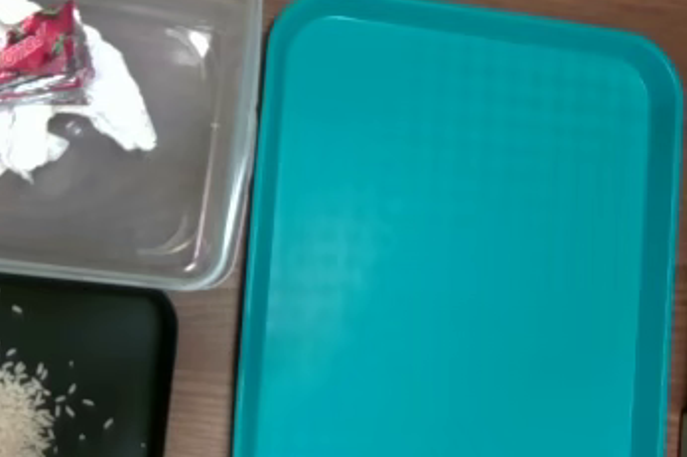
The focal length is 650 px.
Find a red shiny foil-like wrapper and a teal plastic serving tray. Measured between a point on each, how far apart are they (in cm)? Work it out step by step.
Red shiny foil-like wrapper: pixel (28, 64), depth ≈ 36.3 cm
Teal plastic serving tray: pixel (457, 299), depth ≈ 44.7 cm
Difference in the image plane ≈ 29.8 cm
Depth difference = 44.7 − 36.3 = 8.4 cm
Total distance = √(difference in the image plane² + depth difference²) = √(29.8² + 8.4²) = 31.0 cm
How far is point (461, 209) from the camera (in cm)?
44.9
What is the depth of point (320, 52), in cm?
43.7
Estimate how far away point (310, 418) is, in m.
0.428
